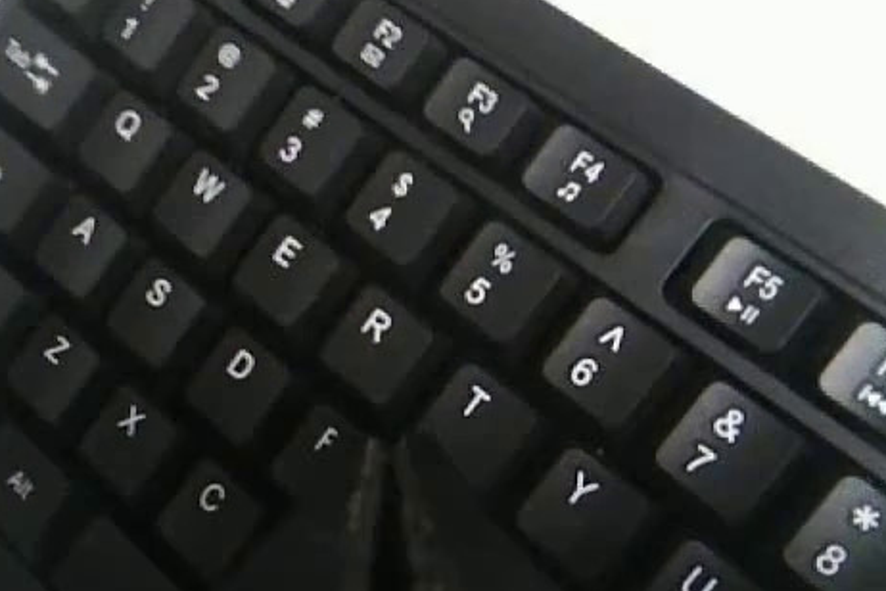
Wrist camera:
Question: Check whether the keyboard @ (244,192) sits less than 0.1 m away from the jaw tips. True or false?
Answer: True

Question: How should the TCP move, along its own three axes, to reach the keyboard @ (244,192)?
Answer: 0.022 m left; 0.034 m up; 0.050 m forward

